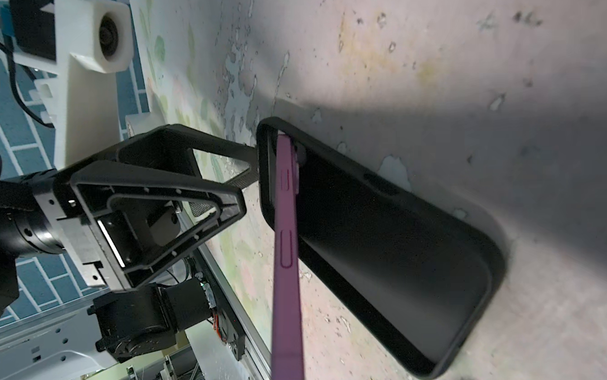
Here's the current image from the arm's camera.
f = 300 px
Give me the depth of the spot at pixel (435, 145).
11.8 cm, roughly.

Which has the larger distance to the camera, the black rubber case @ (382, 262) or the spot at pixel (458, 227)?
the black rubber case @ (382, 262)

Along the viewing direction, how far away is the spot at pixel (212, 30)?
Maybe 24.8 cm.

